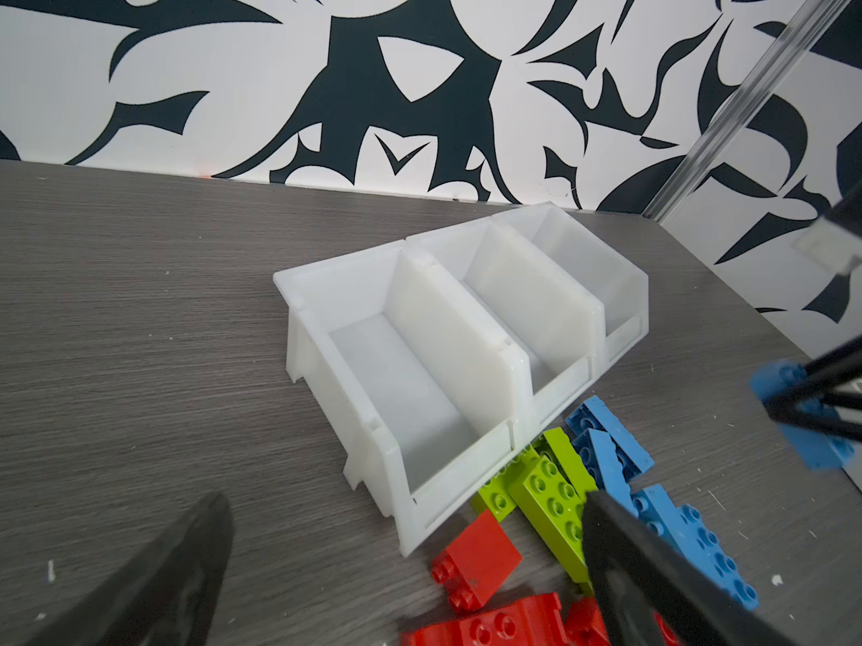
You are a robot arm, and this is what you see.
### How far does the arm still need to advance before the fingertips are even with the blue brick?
approximately 112 millimetres

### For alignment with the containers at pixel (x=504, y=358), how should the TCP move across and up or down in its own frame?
right: 75 millimetres, down: 58 millimetres

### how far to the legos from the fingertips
approximately 182 millimetres

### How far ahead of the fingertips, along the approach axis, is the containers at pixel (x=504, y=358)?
approximately 154 millimetres

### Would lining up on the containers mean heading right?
yes

